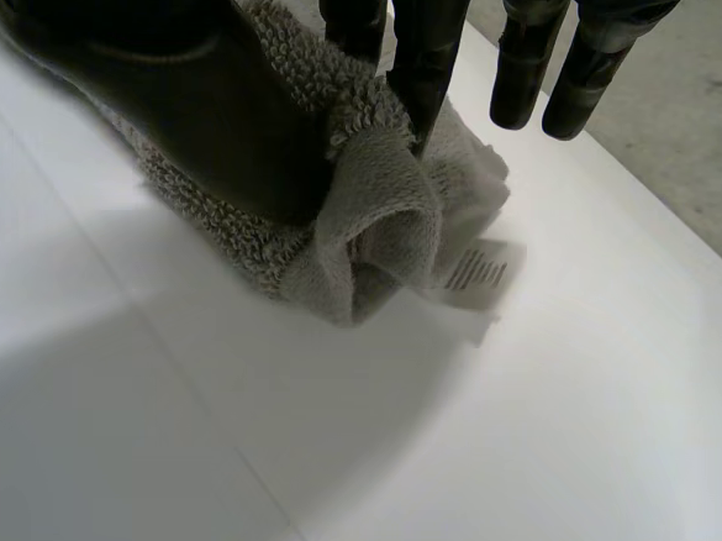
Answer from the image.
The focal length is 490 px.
Need depth of the surface at <670, 503> from the camera. [inches] Number only.
9.8
What is the depth separation between the surface at <576, 458> and the surface at <628, 122>, the farther of the two, in inches? Number only.
10.9
Please report how much more distance separates the camera from the surface at <557, 301> than from the surface at <638, 482>. [inches] Number only.
1.7
Where along the depth axis is the surface at <494, 458>, counting from the camera, in inches? Number only.
8.4
Guess how far the surface at <539, 423> is from the lens. [inches] Number only.
9.2
